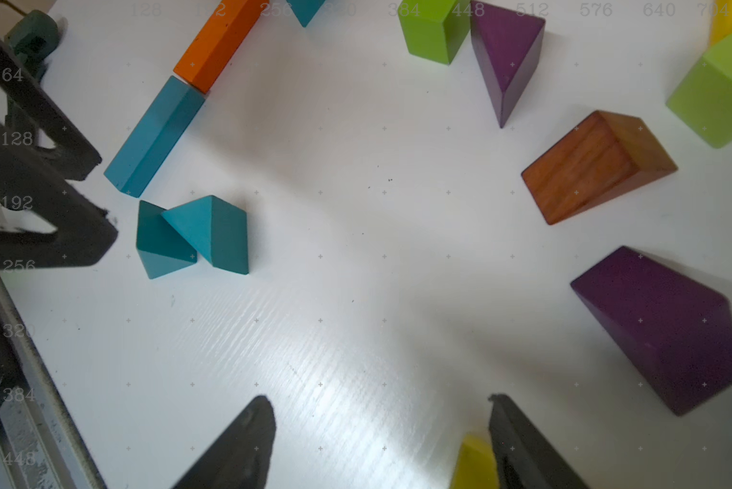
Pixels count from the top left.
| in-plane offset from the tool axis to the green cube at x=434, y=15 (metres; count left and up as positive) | [-0.03, 0.11] |
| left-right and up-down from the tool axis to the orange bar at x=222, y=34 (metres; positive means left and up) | [0.12, 0.10] |
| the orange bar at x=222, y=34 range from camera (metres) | 0.25 |
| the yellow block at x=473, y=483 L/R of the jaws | right |
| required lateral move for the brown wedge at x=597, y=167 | right |
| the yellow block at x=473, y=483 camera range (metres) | 0.13 |
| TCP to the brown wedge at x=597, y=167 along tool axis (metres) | 0.07 |
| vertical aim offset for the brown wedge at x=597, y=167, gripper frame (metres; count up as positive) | 0.05 |
